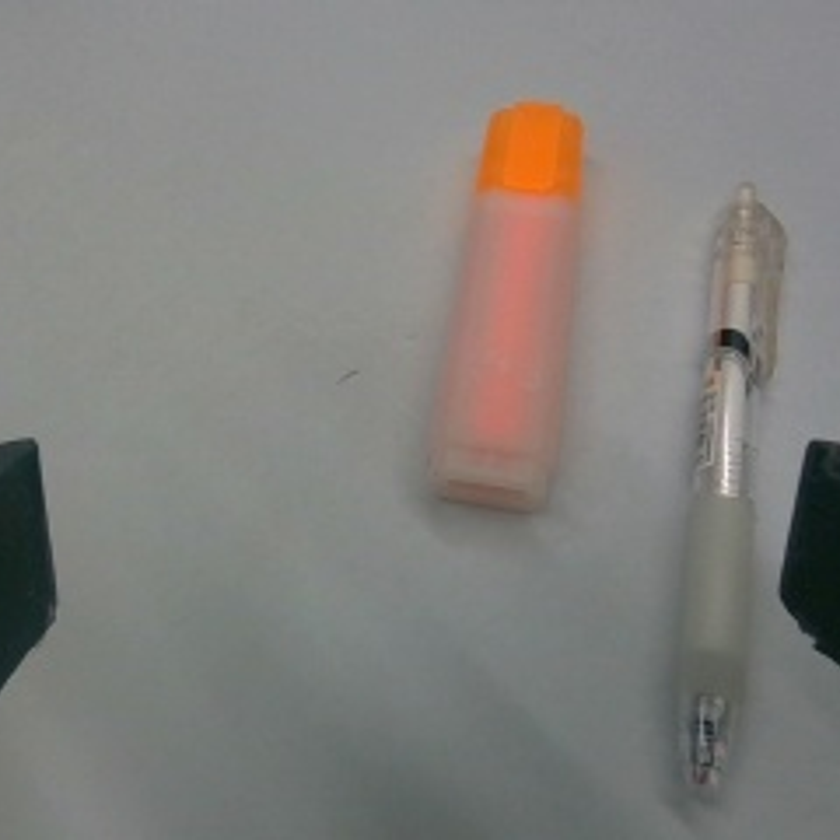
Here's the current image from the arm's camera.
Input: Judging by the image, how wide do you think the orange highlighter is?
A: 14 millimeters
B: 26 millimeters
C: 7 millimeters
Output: B
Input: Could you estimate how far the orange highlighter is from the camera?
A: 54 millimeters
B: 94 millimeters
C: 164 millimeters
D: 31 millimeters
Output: C
